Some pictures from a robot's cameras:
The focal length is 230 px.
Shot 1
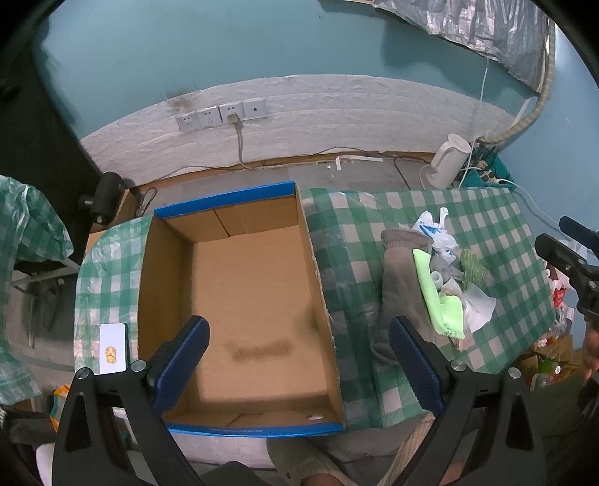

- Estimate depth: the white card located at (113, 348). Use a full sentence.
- Along the camera's viewing axis, the white card located at (113, 348) is 29.9 centimetres out.
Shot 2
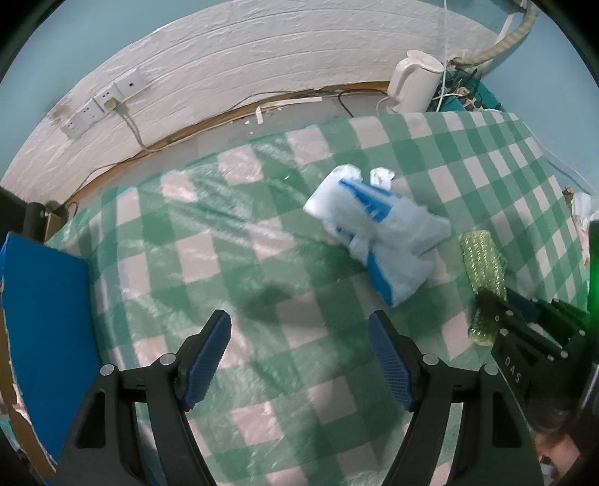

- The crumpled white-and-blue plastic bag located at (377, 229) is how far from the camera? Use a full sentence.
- Relative to the camera, the crumpled white-and-blue plastic bag located at (377, 229) sits at a depth of 13.4 centimetres.
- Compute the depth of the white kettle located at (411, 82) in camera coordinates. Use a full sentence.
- The distance from the camera to the white kettle located at (411, 82) is 46.4 centimetres.
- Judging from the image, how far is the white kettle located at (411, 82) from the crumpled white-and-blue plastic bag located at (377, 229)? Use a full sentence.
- The straight-line distance between the white kettle located at (411, 82) and the crumpled white-and-blue plastic bag located at (377, 229) is 64.1 centimetres.
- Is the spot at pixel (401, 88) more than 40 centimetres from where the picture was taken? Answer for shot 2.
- Yes
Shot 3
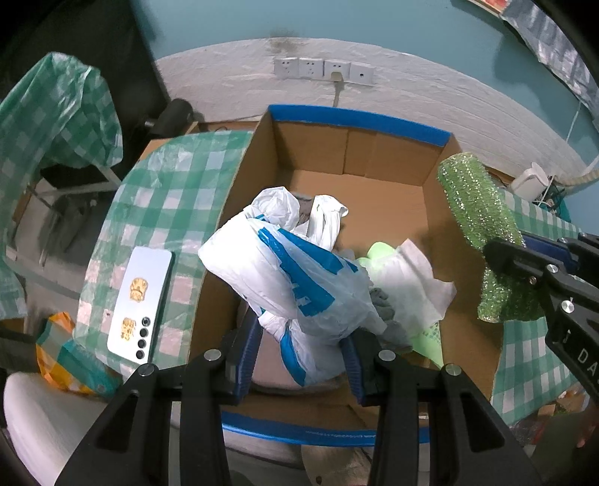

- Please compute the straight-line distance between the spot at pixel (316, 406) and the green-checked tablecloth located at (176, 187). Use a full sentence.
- From the spot at pixel (316, 406) to the green-checked tablecloth located at (176, 187) it is 35.9 centimetres.
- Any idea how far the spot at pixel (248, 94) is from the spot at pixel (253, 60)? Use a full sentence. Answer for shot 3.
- Taking depth into account, the spot at pixel (248, 94) and the spot at pixel (253, 60) are 15.6 centimetres apart.
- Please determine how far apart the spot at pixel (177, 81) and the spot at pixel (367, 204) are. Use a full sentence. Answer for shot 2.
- The Euclidean distance from the spot at pixel (177, 81) to the spot at pixel (367, 204) measures 67.4 centimetres.
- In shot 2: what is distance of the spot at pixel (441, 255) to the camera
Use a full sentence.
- The photo places the spot at pixel (441, 255) at a depth of 17.3 centimetres.
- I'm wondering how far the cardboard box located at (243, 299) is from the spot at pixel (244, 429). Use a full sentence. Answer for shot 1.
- The distance from the spot at pixel (244, 429) to the cardboard box located at (243, 299) is 20.0 centimetres.
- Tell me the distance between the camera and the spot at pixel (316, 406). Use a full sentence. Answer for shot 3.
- The spot at pixel (316, 406) lies at roughly 18.4 centimetres from the camera.
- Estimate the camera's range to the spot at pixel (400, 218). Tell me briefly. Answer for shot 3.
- The spot at pixel (400, 218) sits 28.3 centimetres from the camera.
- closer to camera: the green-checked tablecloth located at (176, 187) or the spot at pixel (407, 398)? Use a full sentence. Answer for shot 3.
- Of the green-checked tablecloth located at (176, 187) and the spot at pixel (407, 398), the lower depth value goes to the spot at pixel (407, 398).
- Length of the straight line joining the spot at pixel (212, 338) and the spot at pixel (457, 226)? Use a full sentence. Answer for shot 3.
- Between the spot at pixel (212, 338) and the spot at pixel (457, 226), the distance is 25.9 centimetres.
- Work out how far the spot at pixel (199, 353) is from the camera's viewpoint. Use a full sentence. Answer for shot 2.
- Seen from the camera, the spot at pixel (199, 353) lies at a depth of 7.5 centimetres.
